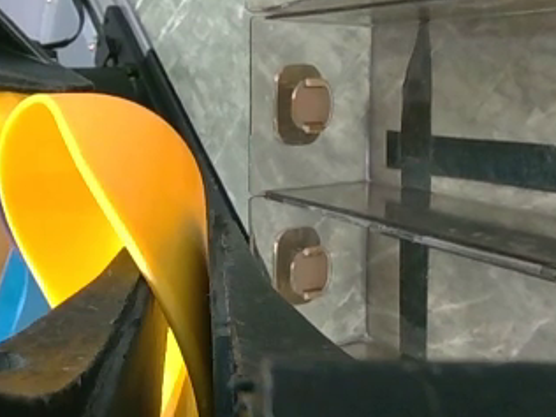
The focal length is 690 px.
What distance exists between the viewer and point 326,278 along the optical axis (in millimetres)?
350

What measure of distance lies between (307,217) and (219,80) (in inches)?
6.81

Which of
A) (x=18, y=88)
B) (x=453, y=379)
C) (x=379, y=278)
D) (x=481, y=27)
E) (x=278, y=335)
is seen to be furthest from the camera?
(x=379, y=278)

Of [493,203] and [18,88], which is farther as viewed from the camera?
[493,203]

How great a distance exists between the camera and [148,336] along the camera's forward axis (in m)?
0.084

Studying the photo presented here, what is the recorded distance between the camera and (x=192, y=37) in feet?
1.620

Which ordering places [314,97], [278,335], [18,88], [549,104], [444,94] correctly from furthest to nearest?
[314,97] → [444,94] → [549,104] → [18,88] → [278,335]

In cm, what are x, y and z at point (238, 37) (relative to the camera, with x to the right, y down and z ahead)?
(-2.6, -11.0, 43.9)

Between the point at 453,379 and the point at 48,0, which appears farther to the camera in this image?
the point at 48,0

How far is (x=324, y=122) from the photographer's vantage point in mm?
328

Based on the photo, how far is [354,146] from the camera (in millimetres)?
343

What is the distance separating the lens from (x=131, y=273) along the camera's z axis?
0.107 m

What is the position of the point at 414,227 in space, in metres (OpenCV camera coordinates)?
(0.052, 0.007, 0.276)

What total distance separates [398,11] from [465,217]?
89 millimetres

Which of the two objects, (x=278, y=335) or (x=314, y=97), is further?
(x=314, y=97)

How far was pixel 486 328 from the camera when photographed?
296 mm

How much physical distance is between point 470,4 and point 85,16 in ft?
1.648

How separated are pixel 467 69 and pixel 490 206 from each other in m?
0.057

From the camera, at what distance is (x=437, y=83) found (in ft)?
0.993

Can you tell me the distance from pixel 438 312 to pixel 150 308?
0.796ft

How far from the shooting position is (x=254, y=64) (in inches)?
11.88

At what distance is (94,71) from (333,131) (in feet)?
0.939

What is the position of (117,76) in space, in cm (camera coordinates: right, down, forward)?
(-13.1, -10.7, 54.7)
